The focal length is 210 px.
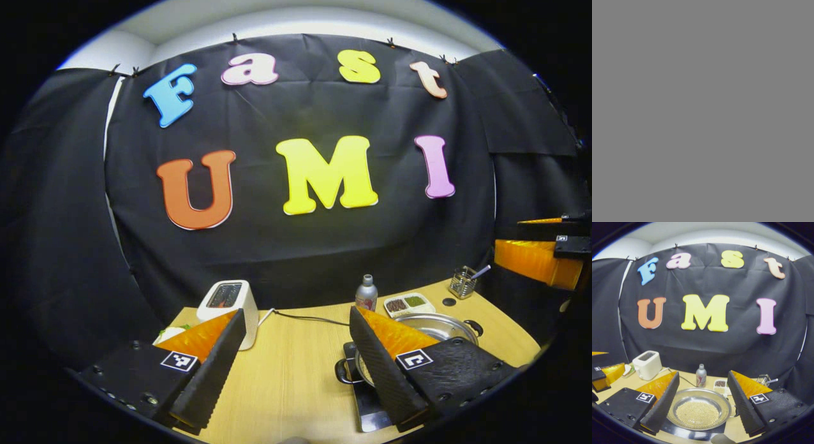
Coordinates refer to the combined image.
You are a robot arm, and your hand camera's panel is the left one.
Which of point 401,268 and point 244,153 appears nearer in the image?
point 244,153

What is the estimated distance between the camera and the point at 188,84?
0.57 metres

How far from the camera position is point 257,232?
0.71 metres

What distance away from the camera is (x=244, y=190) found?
0.68 meters

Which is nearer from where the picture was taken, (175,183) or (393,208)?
(175,183)

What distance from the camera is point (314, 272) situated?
0.76 m

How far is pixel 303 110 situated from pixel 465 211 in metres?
0.89

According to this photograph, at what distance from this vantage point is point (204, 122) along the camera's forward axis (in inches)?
24.39

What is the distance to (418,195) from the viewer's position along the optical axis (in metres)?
0.71

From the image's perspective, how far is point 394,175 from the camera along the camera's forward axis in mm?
704

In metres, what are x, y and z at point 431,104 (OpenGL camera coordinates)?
(0.631, 0.637, -0.642)

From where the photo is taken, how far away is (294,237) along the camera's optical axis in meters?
0.73

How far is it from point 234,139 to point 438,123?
89.4 centimetres

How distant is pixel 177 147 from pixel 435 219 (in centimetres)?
108.7

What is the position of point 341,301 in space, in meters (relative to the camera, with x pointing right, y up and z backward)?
(0.191, -0.381, -0.787)

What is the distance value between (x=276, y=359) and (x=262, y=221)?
0.51 metres
